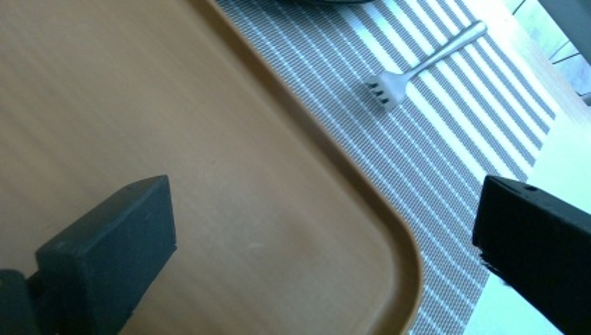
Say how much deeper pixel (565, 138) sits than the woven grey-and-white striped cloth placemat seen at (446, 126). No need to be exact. 6 cm.
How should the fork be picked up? Grip it across the narrow handle, keeping clear of the tines.
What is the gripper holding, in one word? Nothing
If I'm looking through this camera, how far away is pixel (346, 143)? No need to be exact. 17 cm.
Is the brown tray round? No, the brown tray has straight sides and a rounded corner.
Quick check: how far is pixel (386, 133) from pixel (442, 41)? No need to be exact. 11 cm.
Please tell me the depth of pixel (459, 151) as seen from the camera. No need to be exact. 20 cm.
